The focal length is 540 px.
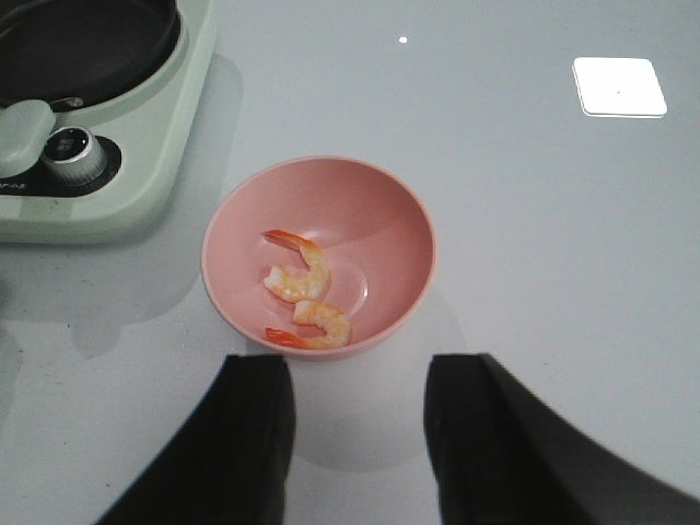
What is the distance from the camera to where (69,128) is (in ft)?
1.090

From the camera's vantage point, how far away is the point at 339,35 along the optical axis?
0.506 m

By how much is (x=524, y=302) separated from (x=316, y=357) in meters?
0.153

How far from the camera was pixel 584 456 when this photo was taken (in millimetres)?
74

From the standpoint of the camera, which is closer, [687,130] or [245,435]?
[245,435]

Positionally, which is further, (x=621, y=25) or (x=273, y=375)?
(x=621, y=25)

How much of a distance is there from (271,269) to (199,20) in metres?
0.216

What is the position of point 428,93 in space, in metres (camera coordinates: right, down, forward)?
(0.070, -0.134, 0.461)

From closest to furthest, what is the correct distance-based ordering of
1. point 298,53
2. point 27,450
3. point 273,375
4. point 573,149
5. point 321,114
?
1. point 273,375
2. point 27,450
3. point 573,149
4. point 321,114
5. point 298,53

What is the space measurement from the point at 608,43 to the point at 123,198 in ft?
1.426

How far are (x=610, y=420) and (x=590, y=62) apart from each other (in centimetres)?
31.6

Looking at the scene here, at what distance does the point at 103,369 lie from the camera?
0.336 metres

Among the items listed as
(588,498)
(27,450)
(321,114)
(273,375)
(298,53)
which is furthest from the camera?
(298,53)

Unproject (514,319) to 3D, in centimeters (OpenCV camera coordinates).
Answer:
(10.8, 4.5, 34.6)

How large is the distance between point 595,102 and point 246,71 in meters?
0.299

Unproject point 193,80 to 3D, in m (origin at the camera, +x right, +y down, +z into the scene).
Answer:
(-0.112, -0.124, 0.396)

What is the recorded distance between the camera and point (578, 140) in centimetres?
42.8

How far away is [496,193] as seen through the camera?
40.2 cm

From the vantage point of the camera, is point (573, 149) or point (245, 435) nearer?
point (245, 435)

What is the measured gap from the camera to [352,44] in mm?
499

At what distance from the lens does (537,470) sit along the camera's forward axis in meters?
0.074

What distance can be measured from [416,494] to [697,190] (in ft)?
0.985

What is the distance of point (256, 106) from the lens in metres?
0.457
